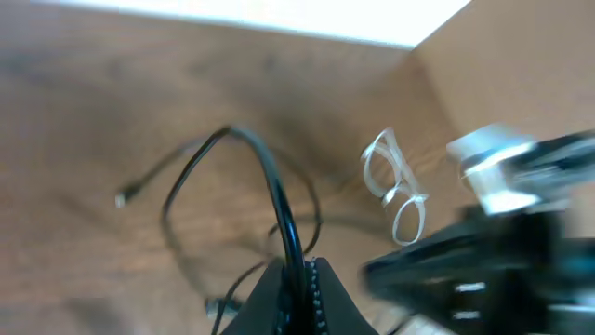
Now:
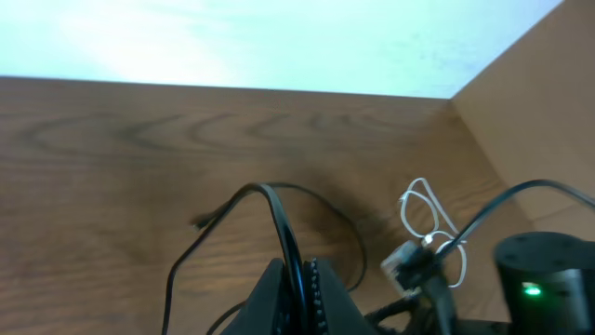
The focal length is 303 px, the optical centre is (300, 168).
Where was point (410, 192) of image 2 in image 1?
[372, 146]
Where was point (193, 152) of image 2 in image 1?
[114, 94]
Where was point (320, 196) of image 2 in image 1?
[276, 151]
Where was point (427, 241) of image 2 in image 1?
[387, 200]
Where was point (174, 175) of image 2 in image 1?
[87, 124]
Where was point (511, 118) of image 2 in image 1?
[475, 71]
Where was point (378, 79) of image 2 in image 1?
[344, 17]
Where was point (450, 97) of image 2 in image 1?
[414, 45]
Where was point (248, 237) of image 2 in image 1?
[191, 201]
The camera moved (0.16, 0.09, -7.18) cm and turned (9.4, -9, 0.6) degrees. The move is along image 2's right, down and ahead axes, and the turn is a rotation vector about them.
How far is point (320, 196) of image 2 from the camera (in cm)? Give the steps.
Match in image 1: (276, 151)
Lens distortion: small
With the camera's turn undone = (276, 151) rotated by (-9.4, 9, -0.6) degrees = (324, 201)
Disparity in y = 201 - 196 = 5 px, too small to triangulate
Depth: about 53.7 cm
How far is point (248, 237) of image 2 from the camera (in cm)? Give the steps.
Match in image 1: (191, 201)
Lens distortion: small
With the camera's turn undone = (191, 201) rotated by (-9.4, 9, -0.6) degrees = (240, 251)
Disparity in y = 251 - 237 = 14 px
Pixels from centre = 251 - 168 = 83 px
Depth = (focal length * move down - pixels from centre * move ahead) / disparity = (303 * 0.09 - 83 * (-7.18)) / 14 = (27.27 - (-595.94)) / 14 = 623.21 / 14 = 44.5 cm
